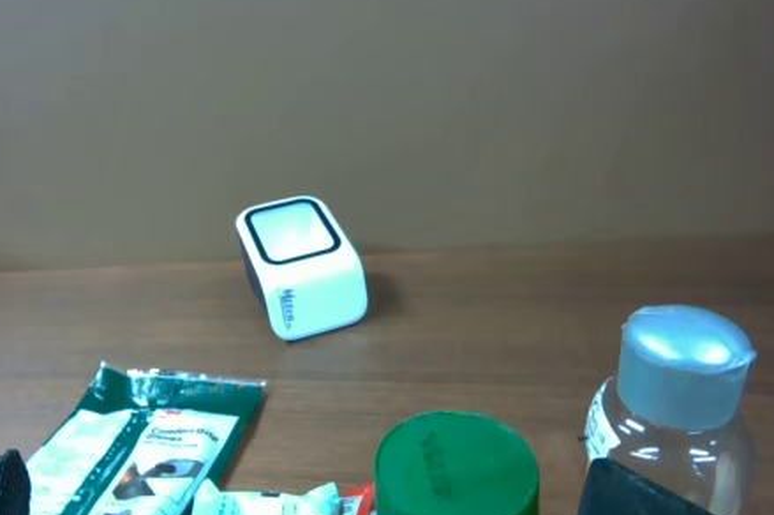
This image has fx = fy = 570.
For the fingertips to meet the barcode near [351, 503], what sideways, vertical and forward/back shift is required? Answer: Right 2.5cm, down 16.9cm, forward 15.8cm
Does the TCP fall short of the packet near [147, 438] after 55cm along its heading? Return a boolean. Answer: False
